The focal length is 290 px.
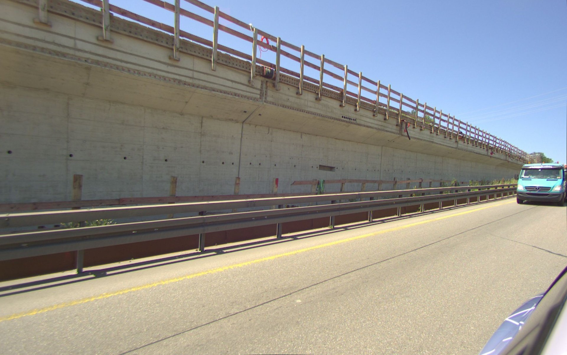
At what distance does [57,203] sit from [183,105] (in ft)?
13.6

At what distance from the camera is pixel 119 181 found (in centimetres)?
799

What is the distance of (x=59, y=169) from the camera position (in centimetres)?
709

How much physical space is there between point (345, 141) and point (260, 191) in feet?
19.2

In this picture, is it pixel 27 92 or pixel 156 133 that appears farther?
pixel 156 133

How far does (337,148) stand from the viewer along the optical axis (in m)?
14.3

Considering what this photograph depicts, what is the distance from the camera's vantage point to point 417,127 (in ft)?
58.8

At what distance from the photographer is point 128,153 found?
8.10m

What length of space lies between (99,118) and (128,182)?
69.3 inches

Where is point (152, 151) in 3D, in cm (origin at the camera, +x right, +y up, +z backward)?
(-370, 63, -851)

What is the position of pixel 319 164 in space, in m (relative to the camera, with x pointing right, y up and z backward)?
(1.82, 0.41, -13.44)

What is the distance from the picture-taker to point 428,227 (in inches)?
330

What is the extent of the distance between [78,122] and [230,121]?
438 centimetres

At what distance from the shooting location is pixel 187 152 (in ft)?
30.2

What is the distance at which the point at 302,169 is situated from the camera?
41.8ft

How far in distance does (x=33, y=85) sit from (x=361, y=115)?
1185 cm

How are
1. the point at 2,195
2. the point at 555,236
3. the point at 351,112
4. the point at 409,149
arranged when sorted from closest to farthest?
the point at 2,195, the point at 555,236, the point at 351,112, the point at 409,149

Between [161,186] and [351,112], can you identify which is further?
[351,112]

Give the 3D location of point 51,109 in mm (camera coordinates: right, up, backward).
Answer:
(-5391, 1466, -6921)

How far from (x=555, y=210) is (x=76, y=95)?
18243 mm

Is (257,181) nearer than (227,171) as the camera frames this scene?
No

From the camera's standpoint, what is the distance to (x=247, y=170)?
35.3 feet

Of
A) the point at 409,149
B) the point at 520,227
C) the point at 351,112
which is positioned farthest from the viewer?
the point at 409,149
